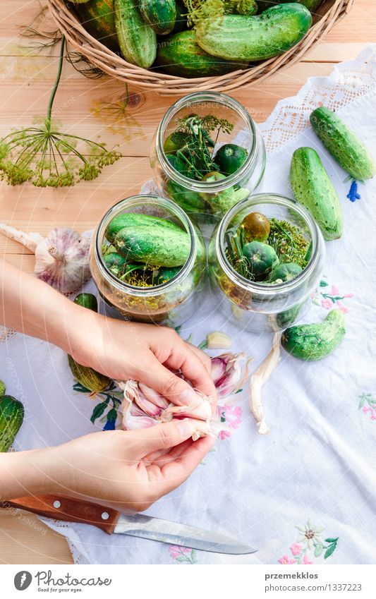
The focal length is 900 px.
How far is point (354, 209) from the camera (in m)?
0.89
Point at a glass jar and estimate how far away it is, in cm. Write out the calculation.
Position in the image: (264, 295)
Opposite edges: (252, 330), (279, 196)
Size in the image = √((279 − 252)² + (330 − 196)²) = 137 px
Real size ≈ 12.4 cm
Depth = focal length × real size / size in the image = 900 × 12.4 / 137 = 81.5 cm
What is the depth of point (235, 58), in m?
0.84
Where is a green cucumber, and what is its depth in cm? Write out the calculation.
Position in the image: (87, 371)
Opposite edges: (84, 293), (92, 394)
Size in the image = √((92 − 84)² + (394 − 293)²) = 101 px
Real size ≈ 9.6 cm
Depth = focal length × real size / size in the image = 900 × 9.6 / 101 = 85.5 cm
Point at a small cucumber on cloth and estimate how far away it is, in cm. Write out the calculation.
Position in the image: (316, 191)
Opposite edges: (298, 148), (337, 238)
Size in the image = √((337 − 298)² + (238 − 148)²) = 98 px
Real size ≈ 9.4 cm
Depth = focal length × real size / size in the image = 900 × 9.4 / 98 = 86.3 cm
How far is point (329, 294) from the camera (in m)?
0.88
